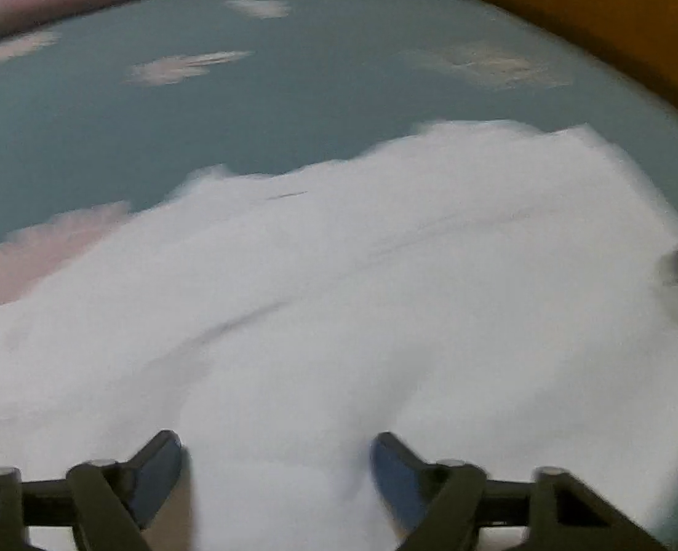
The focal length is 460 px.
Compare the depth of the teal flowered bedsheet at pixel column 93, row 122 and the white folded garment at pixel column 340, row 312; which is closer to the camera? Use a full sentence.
Of the teal flowered bedsheet at pixel column 93, row 122 and the white folded garment at pixel column 340, row 312, the one in front from the camera's view is the white folded garment.
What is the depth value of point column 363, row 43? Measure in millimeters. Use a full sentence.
In this image, the depth of point column 363, row 43 is roughly 491 millimeters.
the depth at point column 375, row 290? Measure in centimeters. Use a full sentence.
Point column 375, row 290 has a depth from the camera of 21.1 centimeters.
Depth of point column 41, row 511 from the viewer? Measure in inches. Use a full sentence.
Measured from the camera, point column 41, row 511 is 2.8 inches away.
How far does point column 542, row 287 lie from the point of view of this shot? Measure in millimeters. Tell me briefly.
Point column 542, row 287 sits 231 millimeters from the camera.
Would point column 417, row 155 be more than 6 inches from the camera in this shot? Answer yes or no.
yes
